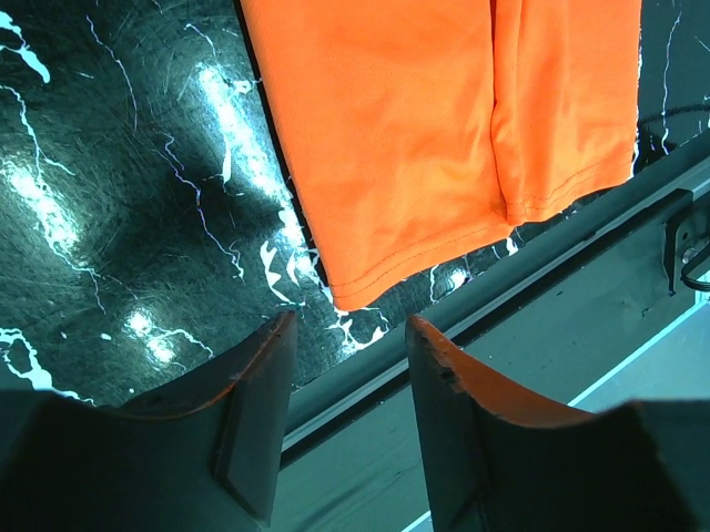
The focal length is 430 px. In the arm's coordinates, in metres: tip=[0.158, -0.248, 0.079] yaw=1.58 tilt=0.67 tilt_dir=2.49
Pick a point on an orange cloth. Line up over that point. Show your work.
Orange cloth: at (442, 124)
Where the gripper would land: (288, 263)
Gap right in the image ≈ 0.079 m
Gap up in the image ≈ 0.064 m
Image right, in the arm's axes = (cos(yaw), sin(yaw)) = (cos(1.58), sin(1.58)) = (-0.009, 1.000)
Image up, in the arm's axes = (-sin(yaw), cos(yaw)) = (-1.000, -0.009)
Move = gap right × image right + gap up × image up = 0.079 × (-0.009, 1.000) + 0.064 × (-1.000, -0.009) = (-0.065, 0.078) m
Goal = tip + move = (0.158, -0.248) + (-0.065, 0.078) = (0.093, -0.170) m
Length of the move = √((-0.065)² + 0.078²) = 0.102 m
Already lined up (within 0.02 m)? 0.102 ≥ 0.02, so no
